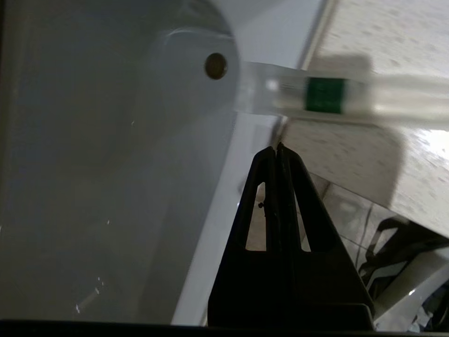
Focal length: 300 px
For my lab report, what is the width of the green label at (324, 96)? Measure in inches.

1.1 in

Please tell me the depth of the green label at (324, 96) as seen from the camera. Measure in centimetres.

22.7 cm

